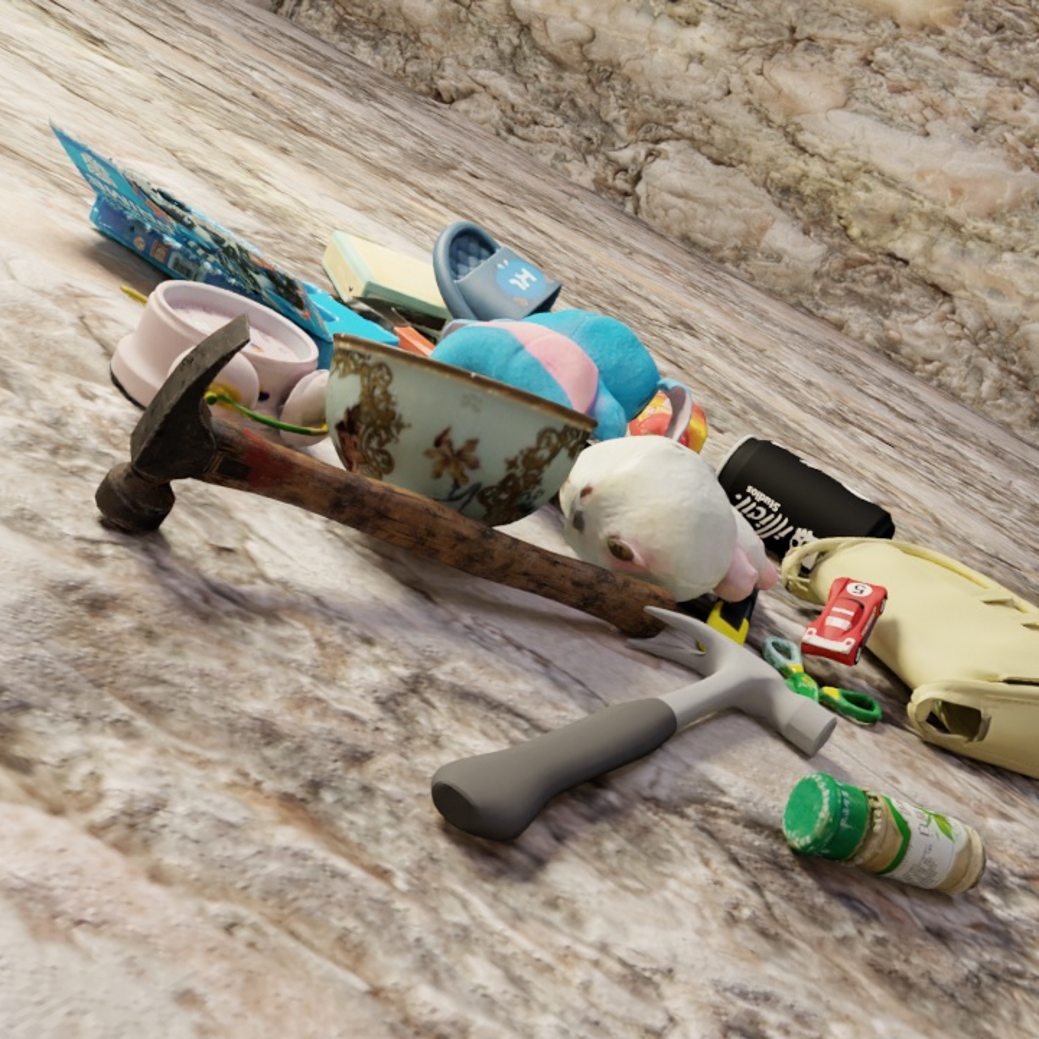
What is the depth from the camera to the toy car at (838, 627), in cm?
91.1
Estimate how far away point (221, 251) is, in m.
0.959
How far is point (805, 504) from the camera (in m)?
1.074
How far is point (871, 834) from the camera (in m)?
0.656
